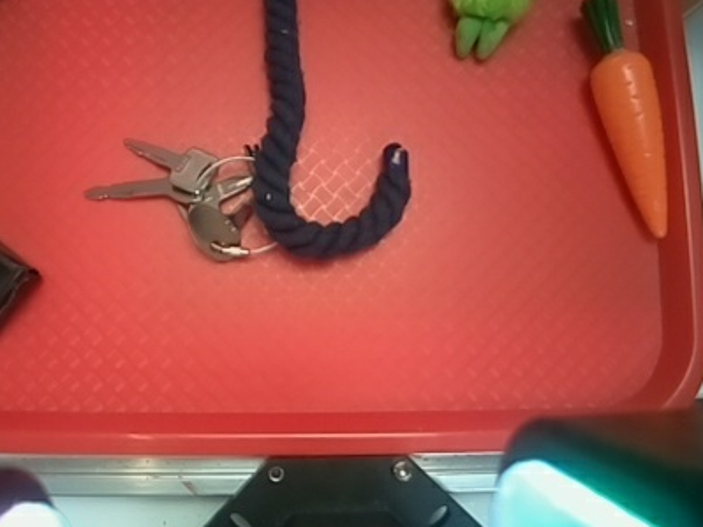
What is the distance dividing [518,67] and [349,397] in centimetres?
19.6

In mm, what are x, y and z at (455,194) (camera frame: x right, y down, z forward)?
(54, -35, 308)

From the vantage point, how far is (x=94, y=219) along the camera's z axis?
0.286 metres

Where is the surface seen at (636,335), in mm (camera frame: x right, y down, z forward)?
(149, 37, 310)

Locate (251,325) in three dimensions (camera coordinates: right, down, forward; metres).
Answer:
(-0.050, 0.031, 0.287)

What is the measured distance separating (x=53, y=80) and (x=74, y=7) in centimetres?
4.2

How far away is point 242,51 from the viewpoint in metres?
0.306

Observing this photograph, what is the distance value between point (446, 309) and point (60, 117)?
223mm

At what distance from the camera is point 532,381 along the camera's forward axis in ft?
0.984

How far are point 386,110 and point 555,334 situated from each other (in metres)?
0.144

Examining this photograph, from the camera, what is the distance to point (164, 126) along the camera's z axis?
0.297 meters

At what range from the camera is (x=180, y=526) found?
0.904ft

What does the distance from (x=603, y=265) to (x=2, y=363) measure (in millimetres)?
312

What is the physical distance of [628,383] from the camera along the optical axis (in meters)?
0.306

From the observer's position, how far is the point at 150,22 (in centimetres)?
30.3

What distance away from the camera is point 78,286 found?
280 millimetres

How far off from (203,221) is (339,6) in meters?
0.137

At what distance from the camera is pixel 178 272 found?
28.7 centimetres
